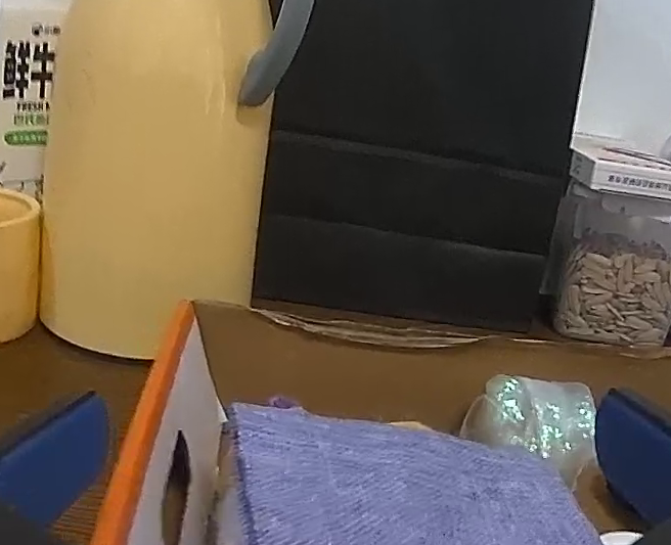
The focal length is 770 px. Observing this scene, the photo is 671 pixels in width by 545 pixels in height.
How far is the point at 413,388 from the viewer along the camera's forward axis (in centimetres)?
38.6

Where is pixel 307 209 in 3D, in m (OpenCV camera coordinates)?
(-0.021, -0.048, 0.576)

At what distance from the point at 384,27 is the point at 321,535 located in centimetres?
41.7

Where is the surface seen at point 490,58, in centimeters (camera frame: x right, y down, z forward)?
(11.4, -15.7, 54.1)

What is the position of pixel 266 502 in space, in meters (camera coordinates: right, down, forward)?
(-0.021, 0.069, 0.220)

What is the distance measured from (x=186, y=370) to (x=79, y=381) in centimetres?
11.9

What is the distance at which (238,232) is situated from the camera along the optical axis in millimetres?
463

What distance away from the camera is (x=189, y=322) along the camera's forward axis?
35.0cm

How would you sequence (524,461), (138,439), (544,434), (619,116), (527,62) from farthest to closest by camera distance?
(619,116), (527,62), (544,434), (524,461), (138,439)

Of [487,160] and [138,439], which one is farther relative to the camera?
[487,160]

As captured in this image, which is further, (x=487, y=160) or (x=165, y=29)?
(x=487, y=160)

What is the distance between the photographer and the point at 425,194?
0.570 meters

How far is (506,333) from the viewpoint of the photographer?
597mm

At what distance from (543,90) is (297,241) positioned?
0.715 feet

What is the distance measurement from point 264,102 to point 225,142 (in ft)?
0.105

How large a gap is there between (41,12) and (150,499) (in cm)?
37.4

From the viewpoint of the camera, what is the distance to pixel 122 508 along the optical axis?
0.205 metres

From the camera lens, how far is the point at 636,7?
2.066ft

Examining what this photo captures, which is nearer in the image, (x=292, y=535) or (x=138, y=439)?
(x=292, y=535)

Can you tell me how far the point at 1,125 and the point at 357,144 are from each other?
260 millimetres

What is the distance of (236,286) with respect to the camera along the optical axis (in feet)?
1.568

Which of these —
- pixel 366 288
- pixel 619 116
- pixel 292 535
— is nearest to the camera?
pixel 292 535

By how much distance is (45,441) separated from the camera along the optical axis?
0.381ft
